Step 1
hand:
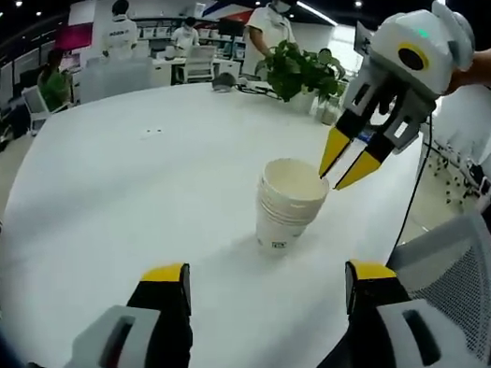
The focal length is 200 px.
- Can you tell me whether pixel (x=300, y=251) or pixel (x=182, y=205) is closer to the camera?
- pixel (x=300, y=251)
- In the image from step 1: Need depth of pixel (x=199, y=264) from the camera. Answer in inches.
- around 9.4 inches
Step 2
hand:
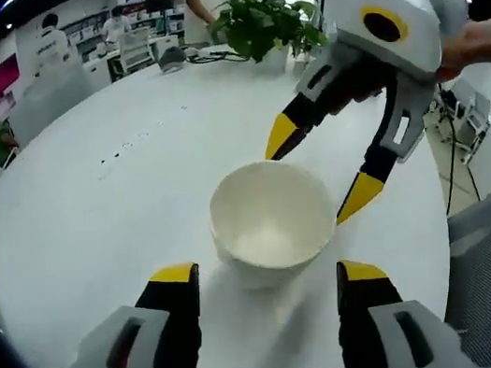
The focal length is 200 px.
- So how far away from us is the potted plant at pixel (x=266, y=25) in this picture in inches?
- around 16.9 inches
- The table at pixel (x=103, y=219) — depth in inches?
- around 9.2 inches
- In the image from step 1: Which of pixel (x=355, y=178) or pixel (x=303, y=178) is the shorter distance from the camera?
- pixel (x=355, y=178)
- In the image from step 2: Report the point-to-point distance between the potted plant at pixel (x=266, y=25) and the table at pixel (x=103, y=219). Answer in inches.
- around 23.7 inches
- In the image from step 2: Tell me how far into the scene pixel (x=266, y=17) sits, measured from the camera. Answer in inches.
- around 16.6 inches
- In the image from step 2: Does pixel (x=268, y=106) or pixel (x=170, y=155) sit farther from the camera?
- pixel (x=268, y=106)
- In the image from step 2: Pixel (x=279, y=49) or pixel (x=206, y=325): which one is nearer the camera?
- pixel (x=206, y=325)
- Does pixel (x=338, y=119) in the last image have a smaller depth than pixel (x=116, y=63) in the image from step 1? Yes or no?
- yes
